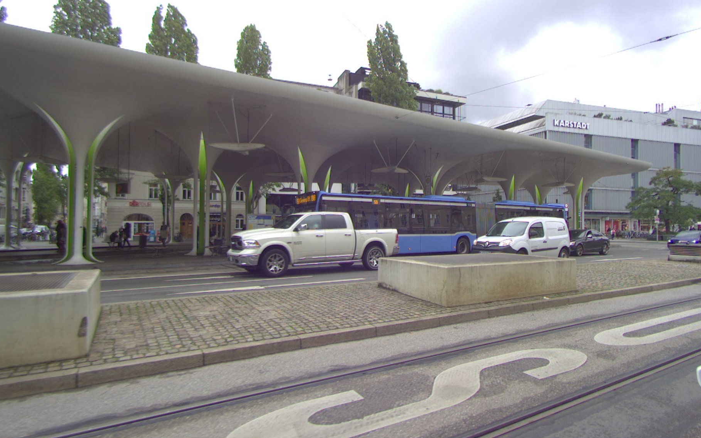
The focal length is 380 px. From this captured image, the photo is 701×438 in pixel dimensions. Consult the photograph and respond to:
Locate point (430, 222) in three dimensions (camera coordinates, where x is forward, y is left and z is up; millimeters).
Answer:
(18685, -3918, -147)

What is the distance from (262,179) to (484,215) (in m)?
26.2

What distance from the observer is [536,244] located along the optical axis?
1376 centimetres

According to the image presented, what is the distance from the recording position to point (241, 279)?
9.69 m

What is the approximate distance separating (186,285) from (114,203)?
1693 inches

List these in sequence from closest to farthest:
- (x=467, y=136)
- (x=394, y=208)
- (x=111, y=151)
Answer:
(x=394, y=208) → (x=467, y=136) → (x=111, y=151)

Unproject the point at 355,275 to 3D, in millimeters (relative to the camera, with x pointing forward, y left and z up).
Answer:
(10308, -123, -1472)

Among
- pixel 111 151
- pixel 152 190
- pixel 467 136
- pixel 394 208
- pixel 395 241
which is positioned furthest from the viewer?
pixel 152 190

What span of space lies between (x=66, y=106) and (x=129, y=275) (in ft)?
23.9

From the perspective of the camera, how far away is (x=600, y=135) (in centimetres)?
6947

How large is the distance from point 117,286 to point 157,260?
634cm

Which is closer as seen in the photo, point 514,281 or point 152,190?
point 514,281

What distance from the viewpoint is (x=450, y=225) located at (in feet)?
64.0

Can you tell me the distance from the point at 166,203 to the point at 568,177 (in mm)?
40579

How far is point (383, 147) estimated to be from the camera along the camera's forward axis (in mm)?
25502

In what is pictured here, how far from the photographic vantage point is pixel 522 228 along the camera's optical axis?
608 inches

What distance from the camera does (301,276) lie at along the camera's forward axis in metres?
10.1

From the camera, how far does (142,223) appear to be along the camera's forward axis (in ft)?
168

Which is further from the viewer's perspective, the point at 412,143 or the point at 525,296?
the point at 412,143

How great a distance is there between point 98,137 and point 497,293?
15.7m

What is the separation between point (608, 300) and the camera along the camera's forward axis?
7.29 metres

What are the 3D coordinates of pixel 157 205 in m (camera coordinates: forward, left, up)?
(45.99, 23.47, 1.59)

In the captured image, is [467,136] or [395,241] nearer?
[395,241]
